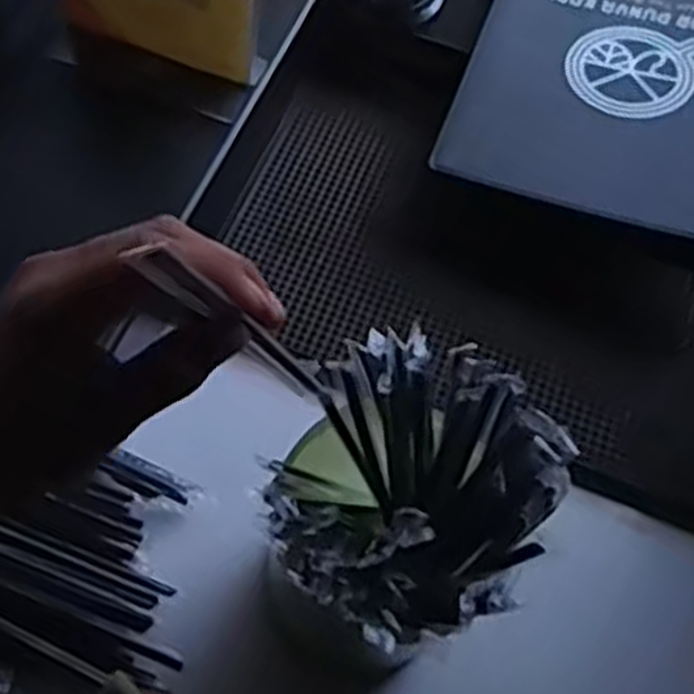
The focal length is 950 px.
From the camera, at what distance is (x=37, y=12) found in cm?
66.1

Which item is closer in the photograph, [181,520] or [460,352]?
[460,352]

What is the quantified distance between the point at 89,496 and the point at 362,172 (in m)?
0.34

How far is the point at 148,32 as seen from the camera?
2.149ft

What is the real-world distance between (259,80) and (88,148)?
0.501ft

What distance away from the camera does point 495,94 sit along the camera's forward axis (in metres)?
0.72

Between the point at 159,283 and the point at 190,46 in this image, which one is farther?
the point at 190,46

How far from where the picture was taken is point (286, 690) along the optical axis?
1.842 ft

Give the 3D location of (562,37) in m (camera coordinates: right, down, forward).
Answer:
(0.168, -0.244, 0.749)

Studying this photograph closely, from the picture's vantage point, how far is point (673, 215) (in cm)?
67.1

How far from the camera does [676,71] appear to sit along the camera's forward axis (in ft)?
2.41

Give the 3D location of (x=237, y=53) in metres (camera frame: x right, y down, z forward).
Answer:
(-0.076, -0.205, 0.643)

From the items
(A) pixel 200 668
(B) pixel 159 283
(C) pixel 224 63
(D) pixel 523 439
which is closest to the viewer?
(B) pixel 159 283

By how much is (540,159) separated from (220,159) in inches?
9.15

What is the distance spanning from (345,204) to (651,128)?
0.23 meters

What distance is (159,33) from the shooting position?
2.146 ft

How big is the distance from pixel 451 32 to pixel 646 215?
0.706ft

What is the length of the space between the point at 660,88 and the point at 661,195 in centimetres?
10.1

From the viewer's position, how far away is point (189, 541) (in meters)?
0.59

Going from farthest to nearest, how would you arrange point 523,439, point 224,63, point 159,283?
point 224,63 > point 523,439 > point 159,283

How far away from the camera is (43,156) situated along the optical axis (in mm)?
713

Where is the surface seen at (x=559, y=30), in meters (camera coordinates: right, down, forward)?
(0.167, -0.250, 0.753)
